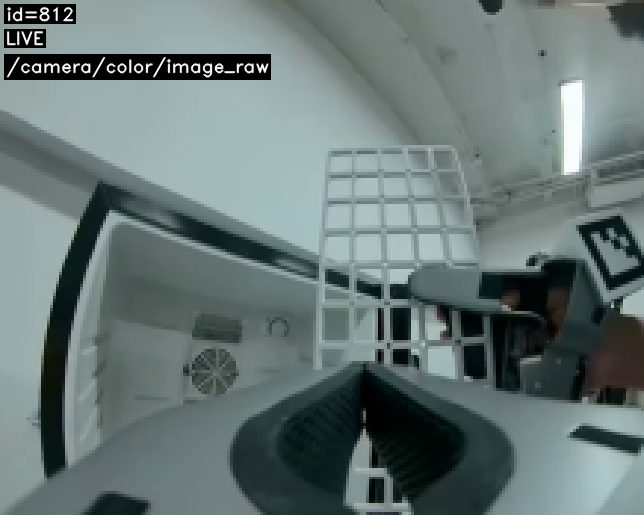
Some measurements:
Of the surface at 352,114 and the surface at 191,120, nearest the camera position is the surface at 191,120.
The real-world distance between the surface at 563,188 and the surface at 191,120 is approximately 4.3m.
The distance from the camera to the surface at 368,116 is 1.6m.
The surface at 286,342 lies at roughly 0.5m from the camera.
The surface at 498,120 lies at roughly 1.9m from the camera.
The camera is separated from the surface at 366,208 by 1.4m.
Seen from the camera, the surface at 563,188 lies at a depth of 2.2m.
